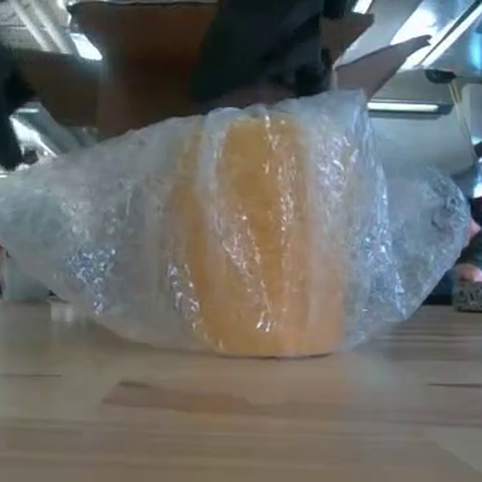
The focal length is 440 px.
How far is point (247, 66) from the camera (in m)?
0.219
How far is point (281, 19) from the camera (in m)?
0.206
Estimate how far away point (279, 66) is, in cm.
23.5
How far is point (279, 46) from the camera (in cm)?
23.1
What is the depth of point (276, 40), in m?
0.216
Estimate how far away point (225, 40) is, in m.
0.217
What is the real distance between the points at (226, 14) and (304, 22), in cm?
3.9
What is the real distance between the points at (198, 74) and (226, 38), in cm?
2.2
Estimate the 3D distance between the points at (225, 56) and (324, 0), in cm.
7.7
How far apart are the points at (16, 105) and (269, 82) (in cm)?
18.3
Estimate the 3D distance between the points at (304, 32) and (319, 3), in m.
0.023
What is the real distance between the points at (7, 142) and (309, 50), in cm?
16.5
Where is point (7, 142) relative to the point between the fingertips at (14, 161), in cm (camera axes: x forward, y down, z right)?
-0.5, -0.8, -0.1
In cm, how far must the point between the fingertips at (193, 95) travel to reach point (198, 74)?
1.1
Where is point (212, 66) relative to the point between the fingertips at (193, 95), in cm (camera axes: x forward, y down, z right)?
-0.7, -1.2, 1.0
